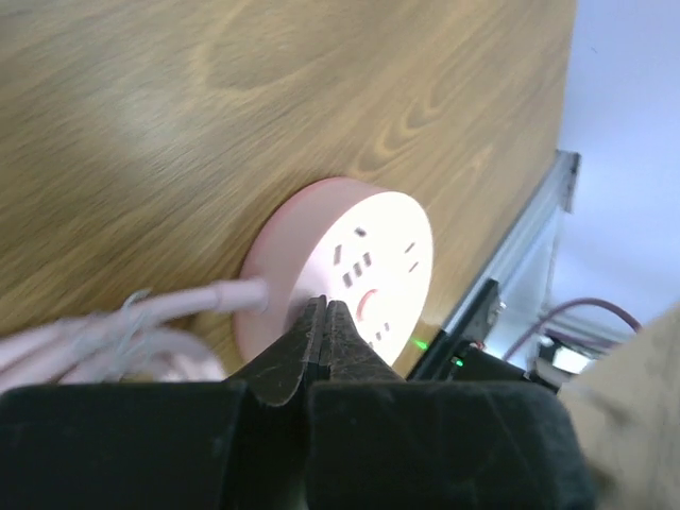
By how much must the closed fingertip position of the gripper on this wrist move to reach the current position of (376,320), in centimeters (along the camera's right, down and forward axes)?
(2.1, 1.1, 3.9)

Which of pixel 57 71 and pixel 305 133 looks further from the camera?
pixel 305 133

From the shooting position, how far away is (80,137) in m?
0.104

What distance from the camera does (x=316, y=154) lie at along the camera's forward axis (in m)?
0.171

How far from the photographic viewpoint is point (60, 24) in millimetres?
94

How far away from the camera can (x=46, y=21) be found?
3.61 inches

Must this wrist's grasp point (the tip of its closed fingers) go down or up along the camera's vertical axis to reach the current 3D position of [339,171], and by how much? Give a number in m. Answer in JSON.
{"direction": "up", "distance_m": 0.056}

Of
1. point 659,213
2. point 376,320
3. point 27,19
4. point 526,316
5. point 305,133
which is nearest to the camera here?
point 27,19

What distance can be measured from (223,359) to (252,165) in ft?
0.252

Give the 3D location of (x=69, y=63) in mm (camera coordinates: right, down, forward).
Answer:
(-65, -47, 97)

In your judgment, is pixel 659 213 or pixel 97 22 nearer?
pixel 97 22

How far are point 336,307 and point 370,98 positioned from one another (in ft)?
0.344

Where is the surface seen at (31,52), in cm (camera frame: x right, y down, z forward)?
(-6.9, -4.6, 9.1)

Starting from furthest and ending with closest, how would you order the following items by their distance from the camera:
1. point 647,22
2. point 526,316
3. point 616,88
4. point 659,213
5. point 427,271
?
1. point 526,316
2. point 659,213
3. point 616,88
4. point 647,22
5. point 427,271

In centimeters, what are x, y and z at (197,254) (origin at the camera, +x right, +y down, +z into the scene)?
(-5.0, -0.2, 14.1)

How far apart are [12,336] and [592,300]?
71.6 centimetres

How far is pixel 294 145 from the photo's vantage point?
0.160 m

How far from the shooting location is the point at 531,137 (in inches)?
14.88

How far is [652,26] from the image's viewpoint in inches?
14.71

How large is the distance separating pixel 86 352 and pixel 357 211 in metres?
0.096

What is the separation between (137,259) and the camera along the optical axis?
0.125m

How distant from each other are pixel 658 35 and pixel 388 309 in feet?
1.297

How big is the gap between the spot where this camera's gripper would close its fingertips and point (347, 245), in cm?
2.4

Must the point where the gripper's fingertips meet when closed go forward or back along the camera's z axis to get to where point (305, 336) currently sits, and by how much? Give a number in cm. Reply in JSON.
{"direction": "back", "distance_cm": 4.5}

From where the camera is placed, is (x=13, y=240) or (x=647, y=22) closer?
(x=13, y=240)

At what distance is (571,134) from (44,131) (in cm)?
53.0

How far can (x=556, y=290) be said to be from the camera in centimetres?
67.8
